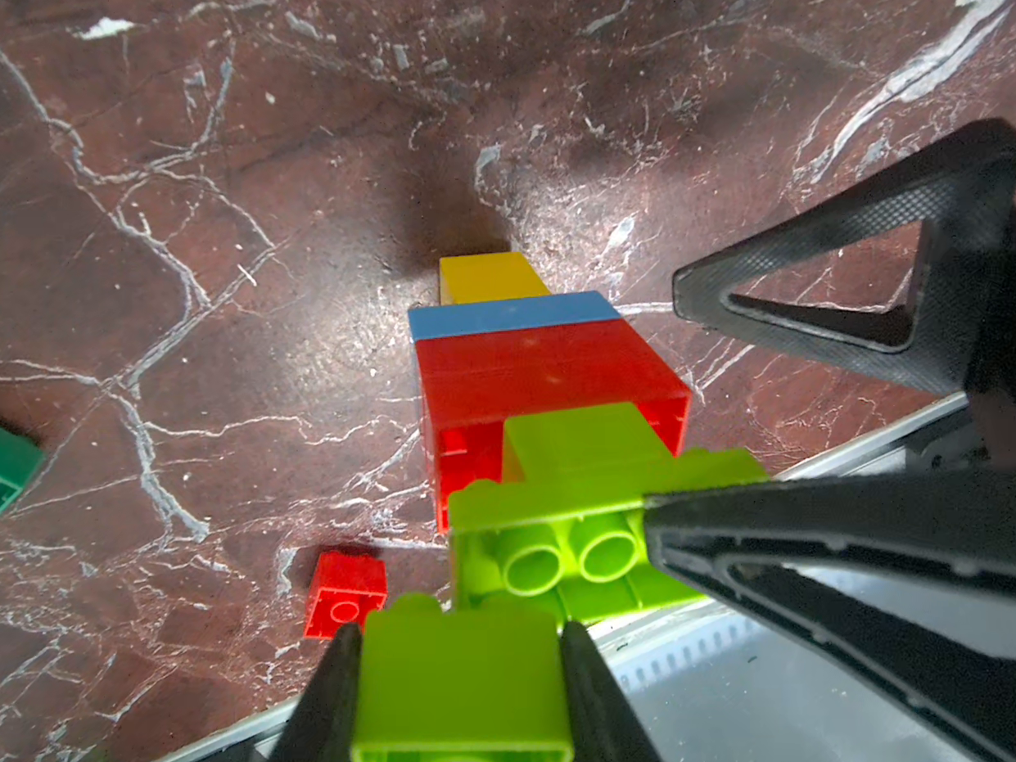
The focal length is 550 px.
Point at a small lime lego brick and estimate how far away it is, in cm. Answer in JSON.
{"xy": [464, 717], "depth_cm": 7.7}
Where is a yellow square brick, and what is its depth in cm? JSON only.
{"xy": [475, 277], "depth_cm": 19.3}
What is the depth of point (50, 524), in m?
0.23
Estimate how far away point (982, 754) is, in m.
0.09
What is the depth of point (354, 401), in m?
0.23
